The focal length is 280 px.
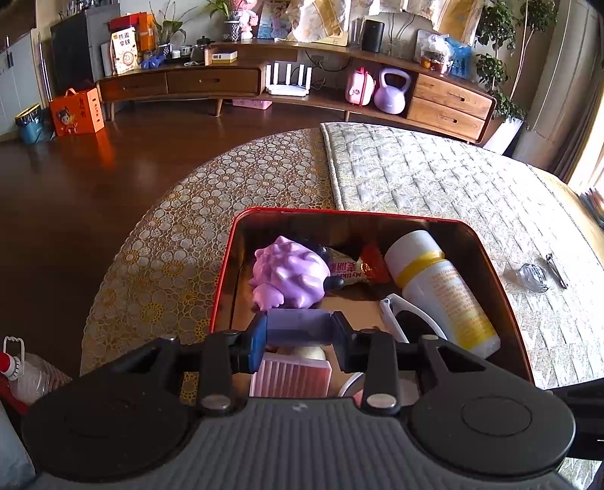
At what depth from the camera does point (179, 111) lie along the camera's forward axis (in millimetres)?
1594

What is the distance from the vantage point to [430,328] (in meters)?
0.151

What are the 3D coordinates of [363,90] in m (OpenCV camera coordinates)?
(0.347, -0.869, 1.323)

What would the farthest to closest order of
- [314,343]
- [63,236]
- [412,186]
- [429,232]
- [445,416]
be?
[63,236] > [412,186] > [429,232] > [314,343] > [445,416]

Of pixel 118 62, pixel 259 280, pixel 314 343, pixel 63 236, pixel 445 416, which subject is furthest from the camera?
pixel 118 62

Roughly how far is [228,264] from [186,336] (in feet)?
0.234

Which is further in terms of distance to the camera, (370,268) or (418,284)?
(370,268)

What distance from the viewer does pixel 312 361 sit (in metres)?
0.142

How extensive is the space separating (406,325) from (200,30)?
6.543ft

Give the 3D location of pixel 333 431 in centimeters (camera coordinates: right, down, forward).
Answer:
(0.7, 3.7, 5.0)

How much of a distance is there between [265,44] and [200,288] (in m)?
1.545

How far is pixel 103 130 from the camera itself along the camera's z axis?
1.454m

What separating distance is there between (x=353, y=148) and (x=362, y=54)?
130.6 cm

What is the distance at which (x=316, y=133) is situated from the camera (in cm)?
41.2

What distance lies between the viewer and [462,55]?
123.7cm

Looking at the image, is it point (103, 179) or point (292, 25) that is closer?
point (103, 179)

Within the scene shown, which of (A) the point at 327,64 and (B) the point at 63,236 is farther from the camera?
(A) the point at 327,64

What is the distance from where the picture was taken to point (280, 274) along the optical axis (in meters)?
0.166

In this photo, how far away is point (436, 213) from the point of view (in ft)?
0.993

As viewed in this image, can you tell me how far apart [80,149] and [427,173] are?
6.195ft

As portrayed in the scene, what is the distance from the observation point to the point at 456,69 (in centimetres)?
131.5

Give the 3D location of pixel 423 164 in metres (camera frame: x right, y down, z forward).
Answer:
(0.182, -0.126, 0.372)

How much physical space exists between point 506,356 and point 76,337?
98.9cm
